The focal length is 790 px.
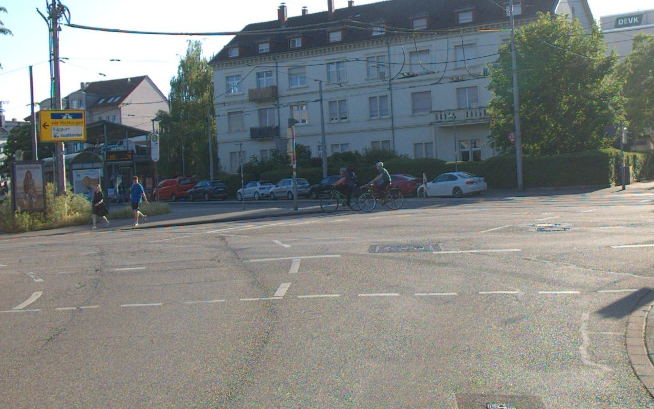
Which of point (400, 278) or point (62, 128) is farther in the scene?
point (62, 128)

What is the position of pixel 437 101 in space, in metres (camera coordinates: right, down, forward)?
(9.73, -8.64, 68.85)

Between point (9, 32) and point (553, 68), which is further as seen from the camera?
point (553, 68)

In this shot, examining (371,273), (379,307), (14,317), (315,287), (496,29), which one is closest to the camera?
(379,307)

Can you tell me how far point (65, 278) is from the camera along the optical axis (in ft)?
41.2

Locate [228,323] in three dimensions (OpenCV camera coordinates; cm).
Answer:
(-98, 113, 804)

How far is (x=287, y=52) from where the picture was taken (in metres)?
76.7

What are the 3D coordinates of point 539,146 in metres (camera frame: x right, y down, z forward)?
(13.33, -3.43, 48.68)

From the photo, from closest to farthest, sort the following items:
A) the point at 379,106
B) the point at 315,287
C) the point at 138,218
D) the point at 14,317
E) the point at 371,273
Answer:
the point at 14,317
the point at 315,287
the point at 371,273
the point at 138,218
the point at 379,106

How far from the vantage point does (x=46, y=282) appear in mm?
12283

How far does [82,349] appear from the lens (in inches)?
287

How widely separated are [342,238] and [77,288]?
6.29m

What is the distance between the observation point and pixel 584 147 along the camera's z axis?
5006 cm

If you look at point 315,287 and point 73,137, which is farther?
point 73,137

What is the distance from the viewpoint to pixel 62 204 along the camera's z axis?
32.6 meters

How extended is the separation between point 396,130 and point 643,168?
25.7 metres

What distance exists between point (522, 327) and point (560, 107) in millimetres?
43001

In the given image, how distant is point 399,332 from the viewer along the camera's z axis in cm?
735

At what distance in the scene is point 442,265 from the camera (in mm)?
11595

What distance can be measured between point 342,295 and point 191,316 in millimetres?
1797

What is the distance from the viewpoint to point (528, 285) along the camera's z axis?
31.5 ft

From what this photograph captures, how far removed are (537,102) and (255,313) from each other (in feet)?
136

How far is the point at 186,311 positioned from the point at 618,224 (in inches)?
438
